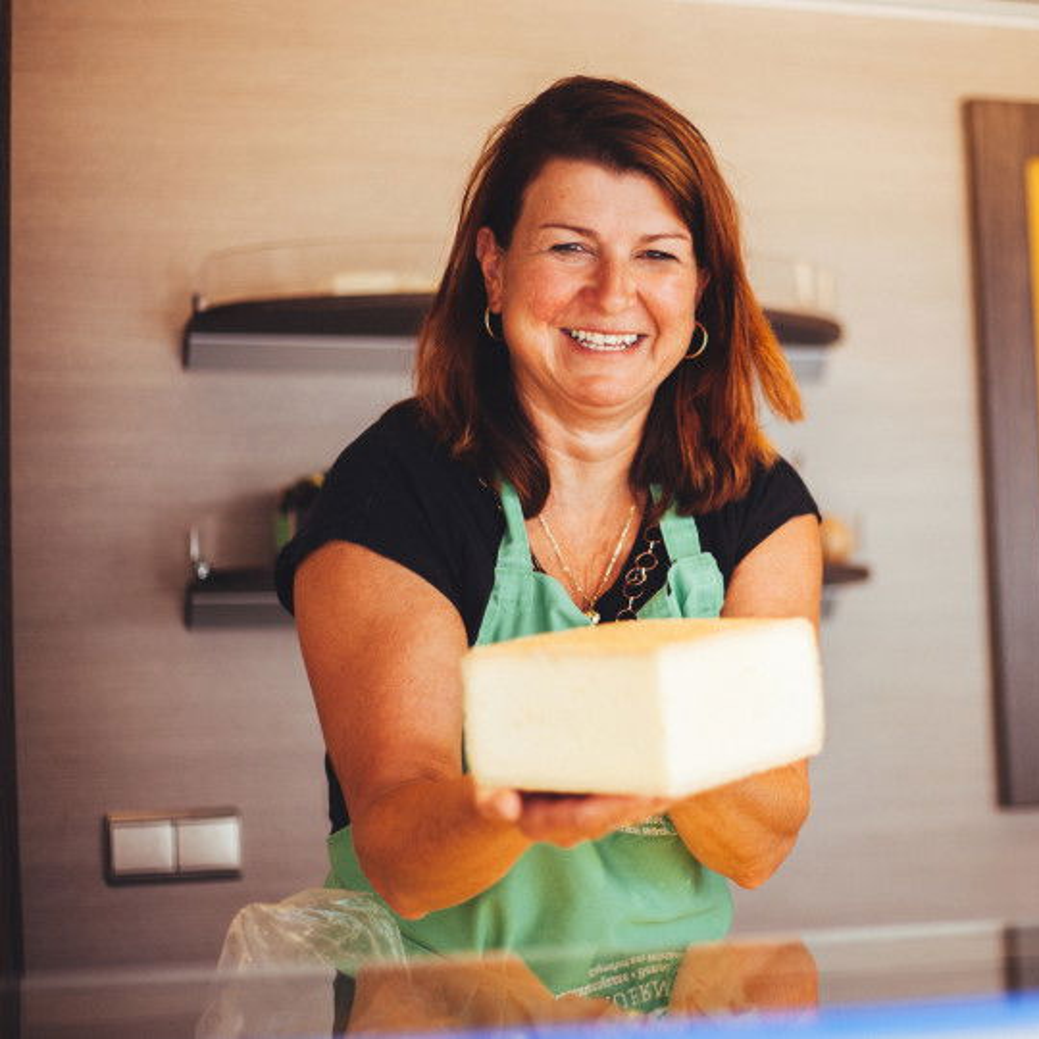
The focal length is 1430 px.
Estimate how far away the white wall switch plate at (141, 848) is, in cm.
162.5
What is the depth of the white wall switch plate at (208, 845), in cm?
164.3
